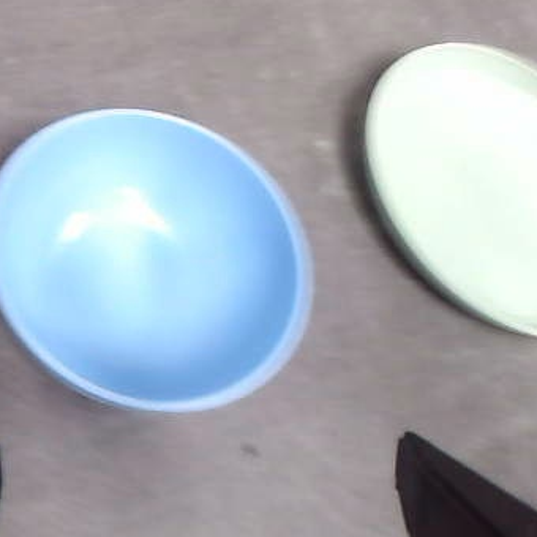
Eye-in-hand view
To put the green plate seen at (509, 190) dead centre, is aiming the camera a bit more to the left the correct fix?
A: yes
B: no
B: no
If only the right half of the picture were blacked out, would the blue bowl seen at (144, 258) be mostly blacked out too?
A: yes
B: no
B: no
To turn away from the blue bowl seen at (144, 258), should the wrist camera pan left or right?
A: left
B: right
B: right
